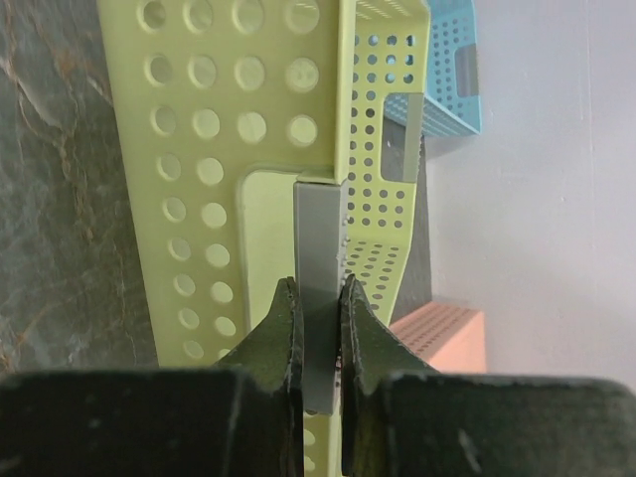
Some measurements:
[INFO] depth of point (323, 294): 12.2 cm
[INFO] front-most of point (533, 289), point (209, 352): point (209, 352)
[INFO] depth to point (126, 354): 24.2 cm
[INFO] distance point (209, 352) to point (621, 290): 63.2 cm
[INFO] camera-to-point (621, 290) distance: 58.9 cm
